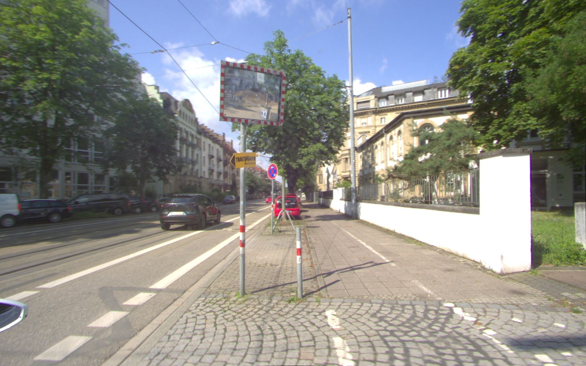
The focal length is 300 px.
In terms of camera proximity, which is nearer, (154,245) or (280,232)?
(154,245)

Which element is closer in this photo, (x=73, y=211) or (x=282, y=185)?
(x=282, y=185)

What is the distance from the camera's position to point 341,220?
15.5 m

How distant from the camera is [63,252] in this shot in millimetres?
7303

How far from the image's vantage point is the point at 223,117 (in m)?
3.91

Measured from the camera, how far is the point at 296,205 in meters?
18.3

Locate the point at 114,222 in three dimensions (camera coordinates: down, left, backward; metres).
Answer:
(1.71, 9.34, -15.66)

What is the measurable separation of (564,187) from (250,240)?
20.8 m

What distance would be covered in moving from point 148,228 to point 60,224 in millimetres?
6047

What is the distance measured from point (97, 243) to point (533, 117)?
1827 cm

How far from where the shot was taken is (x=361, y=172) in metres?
43.9

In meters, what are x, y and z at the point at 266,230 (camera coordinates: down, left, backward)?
(1.65, 1.08, -12.15)

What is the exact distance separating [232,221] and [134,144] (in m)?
21.8

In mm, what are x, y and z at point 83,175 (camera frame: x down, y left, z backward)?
(-1511, 26046, -37239)

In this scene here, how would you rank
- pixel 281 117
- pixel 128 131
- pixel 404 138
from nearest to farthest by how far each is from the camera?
1. pixel 281 117
2. pixel 404 138
3. pixel 128 131

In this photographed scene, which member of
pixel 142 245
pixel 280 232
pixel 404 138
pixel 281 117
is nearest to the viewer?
pixel 281 117

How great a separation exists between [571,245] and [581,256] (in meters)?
0.44

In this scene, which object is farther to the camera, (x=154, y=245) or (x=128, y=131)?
(x=128, y=131)

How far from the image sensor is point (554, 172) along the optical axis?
1927cm

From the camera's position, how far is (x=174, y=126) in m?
37.1

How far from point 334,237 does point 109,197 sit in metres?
22.1

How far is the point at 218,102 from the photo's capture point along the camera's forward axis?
351cm

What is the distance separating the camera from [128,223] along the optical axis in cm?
1494
